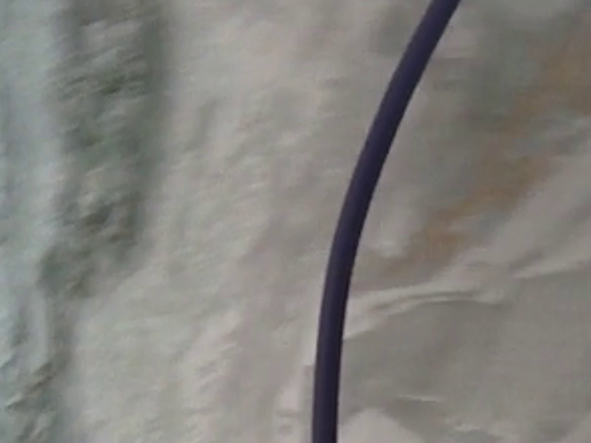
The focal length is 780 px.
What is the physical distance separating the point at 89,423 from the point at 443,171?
133mm

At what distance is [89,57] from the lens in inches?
8.36

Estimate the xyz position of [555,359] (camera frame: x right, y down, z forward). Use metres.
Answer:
(0.046, 0.024, 0.133)

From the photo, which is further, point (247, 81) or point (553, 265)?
point (247, 81)

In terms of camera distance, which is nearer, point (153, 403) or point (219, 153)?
point (219, 153)

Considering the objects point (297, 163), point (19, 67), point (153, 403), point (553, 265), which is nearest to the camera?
point (553, 265)

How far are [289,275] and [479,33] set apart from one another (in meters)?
0.07

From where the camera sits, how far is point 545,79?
0.13 m

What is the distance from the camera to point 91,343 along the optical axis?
220mm

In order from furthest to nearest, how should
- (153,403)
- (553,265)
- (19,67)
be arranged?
(19,67) → (153,403) → (553,265)

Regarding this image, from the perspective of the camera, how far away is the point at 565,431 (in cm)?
13.3

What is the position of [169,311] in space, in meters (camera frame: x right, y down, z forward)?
(-0.031, 0.023, 0.198)

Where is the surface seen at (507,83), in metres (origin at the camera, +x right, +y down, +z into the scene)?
(0.037, -0.024, 0.137)

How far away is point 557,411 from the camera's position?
13.3cm

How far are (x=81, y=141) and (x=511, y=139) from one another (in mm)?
124

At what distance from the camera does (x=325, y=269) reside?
16.5 cm

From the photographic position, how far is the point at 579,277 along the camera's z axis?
0.427 feet

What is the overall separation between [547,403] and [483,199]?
0.126 ft

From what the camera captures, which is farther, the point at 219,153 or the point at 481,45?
the point at 219,153

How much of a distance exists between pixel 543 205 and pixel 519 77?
0.02 meters

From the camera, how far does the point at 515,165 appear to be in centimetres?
13.7

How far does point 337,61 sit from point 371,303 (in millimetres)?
50

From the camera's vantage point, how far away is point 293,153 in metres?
0.17
